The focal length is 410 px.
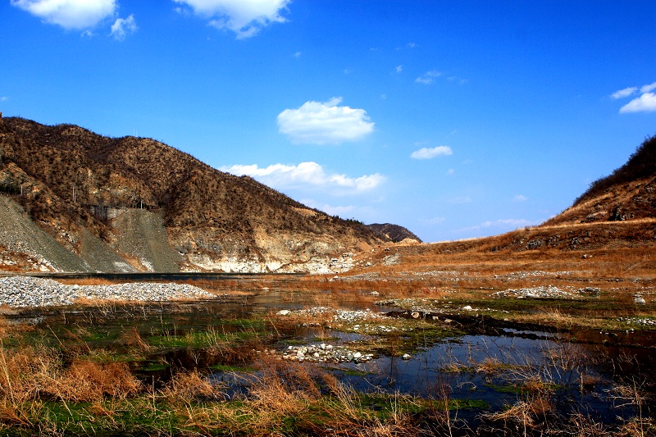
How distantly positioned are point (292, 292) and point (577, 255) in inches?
1290

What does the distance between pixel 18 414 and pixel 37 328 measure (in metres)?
12.9

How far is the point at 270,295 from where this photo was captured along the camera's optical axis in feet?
132

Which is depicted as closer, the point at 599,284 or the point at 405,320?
the point at 405,320

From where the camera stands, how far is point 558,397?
10391mm

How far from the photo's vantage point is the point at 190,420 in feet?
28.5

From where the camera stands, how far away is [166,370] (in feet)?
43.1

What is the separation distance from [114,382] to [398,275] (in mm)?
47332

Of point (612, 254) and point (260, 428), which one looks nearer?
point (260, 428)

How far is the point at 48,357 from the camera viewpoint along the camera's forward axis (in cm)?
1371

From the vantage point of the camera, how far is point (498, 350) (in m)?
15.8

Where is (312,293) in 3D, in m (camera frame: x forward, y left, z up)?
(40.41, 1.56, -7.27)

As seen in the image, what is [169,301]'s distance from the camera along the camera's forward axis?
33188mm

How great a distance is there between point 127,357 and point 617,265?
44.0 meters

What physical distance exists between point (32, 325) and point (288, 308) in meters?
14.5

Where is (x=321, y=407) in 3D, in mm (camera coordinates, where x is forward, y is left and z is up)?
(9516, 160, -4348)

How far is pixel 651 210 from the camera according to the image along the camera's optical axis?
184 feet

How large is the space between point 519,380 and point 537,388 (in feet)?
3.45

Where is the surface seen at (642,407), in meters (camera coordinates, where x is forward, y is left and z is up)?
(9.70, -7.35, -4.41)

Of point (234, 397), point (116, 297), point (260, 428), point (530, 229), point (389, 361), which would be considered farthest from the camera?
point (530, 229)

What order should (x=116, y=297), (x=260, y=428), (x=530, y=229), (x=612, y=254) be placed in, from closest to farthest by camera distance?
(x=260, y=428) < (x=116, y=297) < (x=612, y=254) < (x=530, y=229)

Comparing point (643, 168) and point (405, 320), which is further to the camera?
point (643, 168)

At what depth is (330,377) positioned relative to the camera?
37.7 ft
